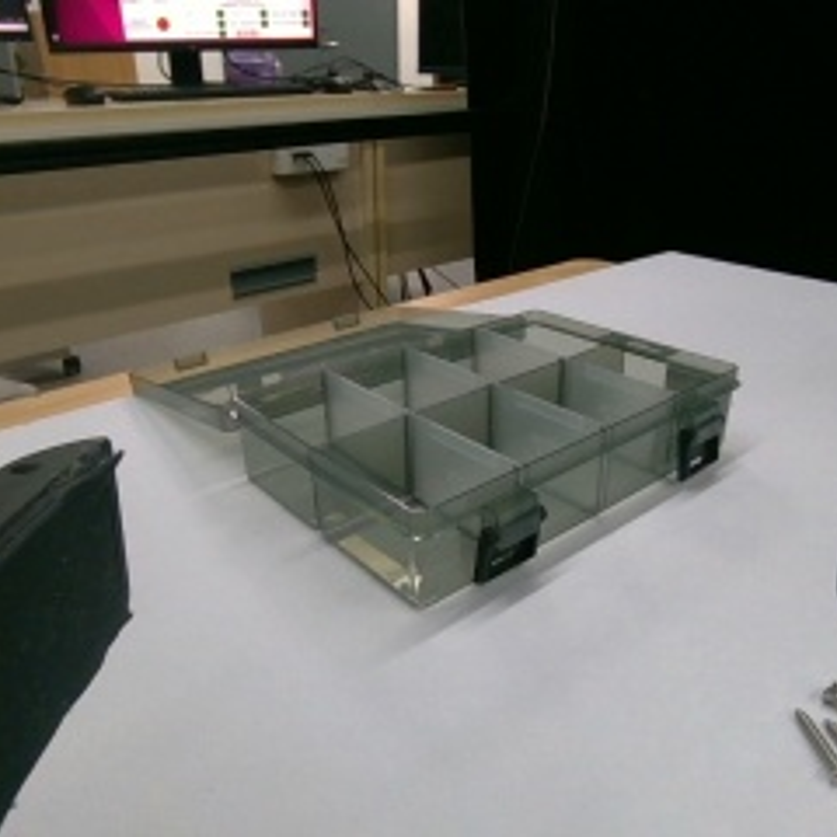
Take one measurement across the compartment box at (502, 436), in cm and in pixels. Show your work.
Actual span ≈ 21.4 cm
Edges: (270, 491), (738, 381)
Span in pixels = √((738 − 270)² + (491 − 381)²) = 481 px
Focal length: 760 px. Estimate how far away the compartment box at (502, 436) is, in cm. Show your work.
Depth = focal length × actual span ÷ span in pixels = 760 × 21.4 ÷ 481 = 33.8 cm
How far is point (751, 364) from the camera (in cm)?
46.3
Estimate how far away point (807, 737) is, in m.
0.207
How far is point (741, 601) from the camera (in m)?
0.260
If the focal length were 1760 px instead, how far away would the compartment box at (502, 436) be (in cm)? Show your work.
Depth = focal length × actual span ÷ span in pixels = 1760 × 21.4 ÷ 481 = 78.3 cm
